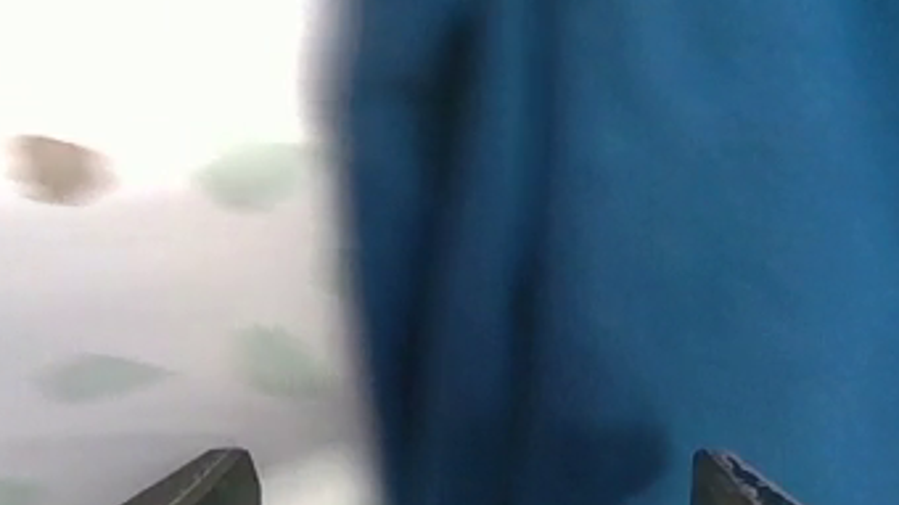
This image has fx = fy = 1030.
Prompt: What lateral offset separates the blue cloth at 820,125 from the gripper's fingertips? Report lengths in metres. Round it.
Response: From here, 0.05 metres to the right.

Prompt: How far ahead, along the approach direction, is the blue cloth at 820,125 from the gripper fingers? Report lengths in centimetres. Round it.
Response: Roughly 4 centimetres.

